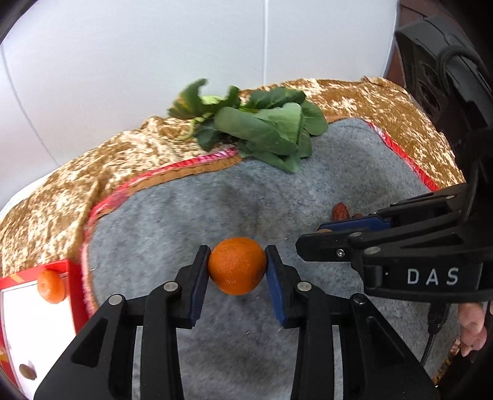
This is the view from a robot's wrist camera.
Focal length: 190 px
need width of the orange located at (238, 260) Answer: 3.4 centimetres
Figure out whether the brown fruit located at (339, 211) or the orange located at (238, 260) is nearer the camera. Answer: the orange
